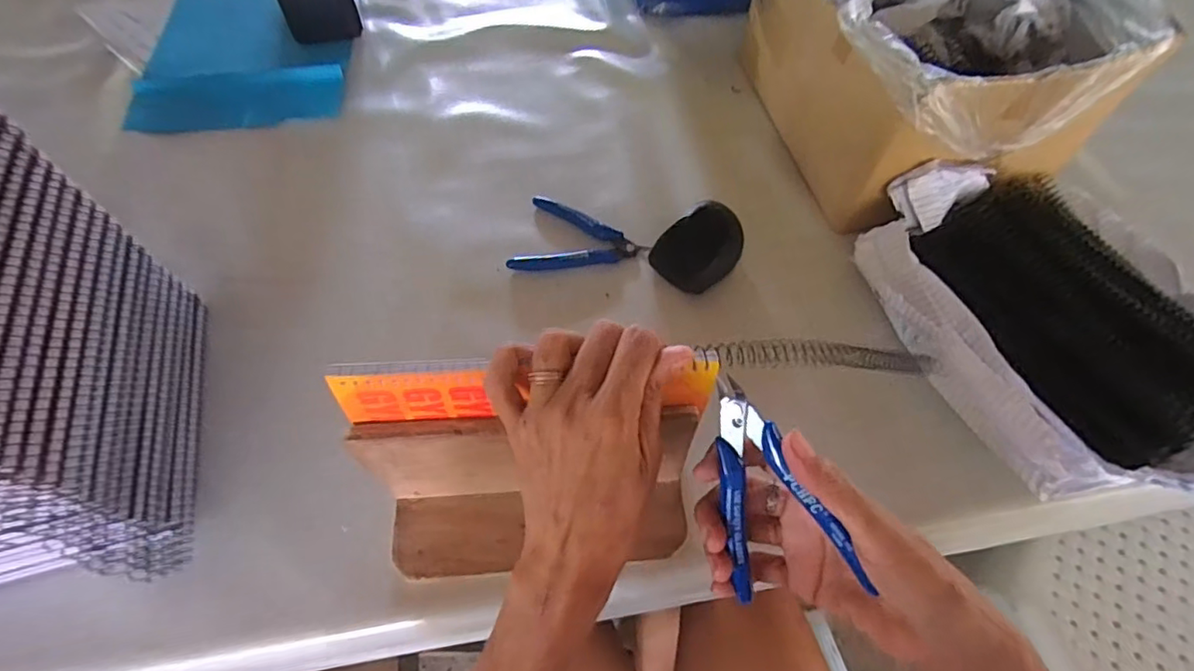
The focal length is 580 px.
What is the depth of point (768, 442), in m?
0.296
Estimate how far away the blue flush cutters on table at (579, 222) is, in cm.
53.1
